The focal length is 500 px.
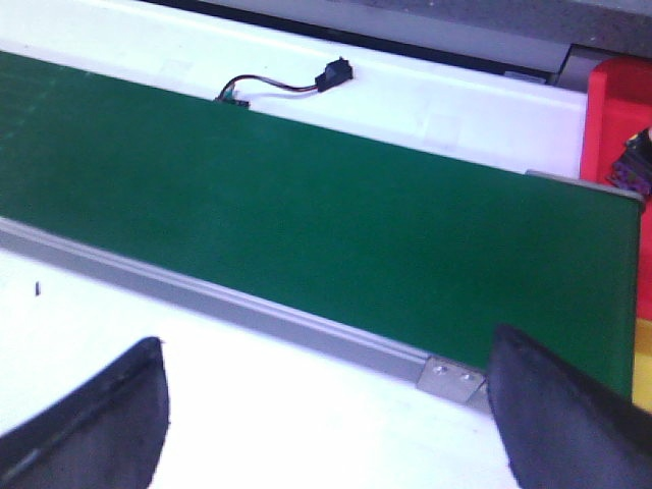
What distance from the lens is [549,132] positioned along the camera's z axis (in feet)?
1.50

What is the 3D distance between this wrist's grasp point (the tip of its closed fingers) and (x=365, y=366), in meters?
0.25

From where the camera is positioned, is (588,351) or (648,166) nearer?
(588,351)

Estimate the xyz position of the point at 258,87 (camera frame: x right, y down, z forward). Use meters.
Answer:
(-0.064, -0.145, 0.499)

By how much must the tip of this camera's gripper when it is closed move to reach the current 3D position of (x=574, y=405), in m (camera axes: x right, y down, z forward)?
(0.036, -0.005, -0.037)

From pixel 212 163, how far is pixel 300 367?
16.1 cm

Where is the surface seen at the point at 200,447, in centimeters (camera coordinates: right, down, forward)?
(-8.1, 14.2, 33.5)

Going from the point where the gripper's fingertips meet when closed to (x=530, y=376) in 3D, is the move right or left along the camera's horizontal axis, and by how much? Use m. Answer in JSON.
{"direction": "right", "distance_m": 0.035}

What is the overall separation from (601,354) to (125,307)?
1.073ft

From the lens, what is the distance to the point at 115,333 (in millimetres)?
379

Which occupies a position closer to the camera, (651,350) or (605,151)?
(651,350)

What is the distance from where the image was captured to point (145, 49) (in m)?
0.53

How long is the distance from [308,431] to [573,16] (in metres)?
0.38

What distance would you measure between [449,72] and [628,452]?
480 millimetres

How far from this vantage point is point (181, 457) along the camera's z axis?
1.091 feet

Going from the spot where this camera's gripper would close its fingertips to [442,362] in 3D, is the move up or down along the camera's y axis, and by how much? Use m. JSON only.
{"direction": "down", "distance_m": 0.043}

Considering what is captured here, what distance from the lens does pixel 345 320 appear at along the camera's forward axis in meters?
0.30

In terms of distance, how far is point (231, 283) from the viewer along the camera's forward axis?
318 mm

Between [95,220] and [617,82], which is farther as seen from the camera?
[617,82]

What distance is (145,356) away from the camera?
10.0 cm

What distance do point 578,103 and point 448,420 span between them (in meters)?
0.32

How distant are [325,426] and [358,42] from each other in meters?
0.39

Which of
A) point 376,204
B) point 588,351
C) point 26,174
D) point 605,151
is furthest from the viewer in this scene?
point 605,151

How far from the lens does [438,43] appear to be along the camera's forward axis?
0.50m

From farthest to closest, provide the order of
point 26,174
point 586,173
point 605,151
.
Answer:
1. point 605,151
2. point 586,173
3. point 26,174

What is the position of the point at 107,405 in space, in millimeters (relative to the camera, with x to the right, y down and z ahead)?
(-36, 29, 85)

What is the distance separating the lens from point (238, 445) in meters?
0.34
